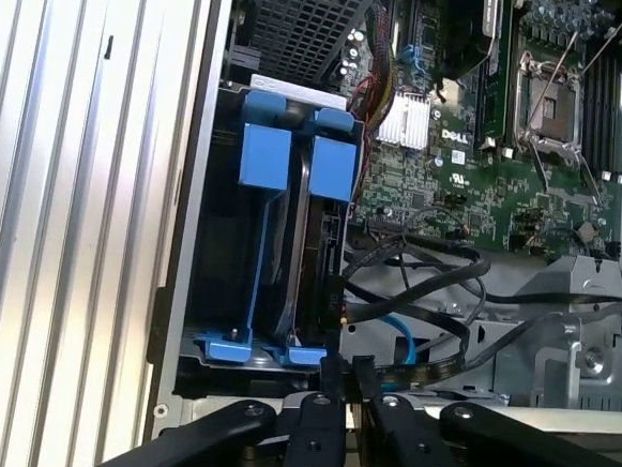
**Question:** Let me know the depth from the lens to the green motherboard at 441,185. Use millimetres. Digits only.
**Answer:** 367

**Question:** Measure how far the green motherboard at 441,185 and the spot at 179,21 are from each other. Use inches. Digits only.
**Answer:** 10.0

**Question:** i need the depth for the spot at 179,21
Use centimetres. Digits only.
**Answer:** 34.3

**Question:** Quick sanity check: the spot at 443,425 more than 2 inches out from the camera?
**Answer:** yes

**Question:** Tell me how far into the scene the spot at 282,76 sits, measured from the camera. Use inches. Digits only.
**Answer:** 11.2

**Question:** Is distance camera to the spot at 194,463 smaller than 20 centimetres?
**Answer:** yes

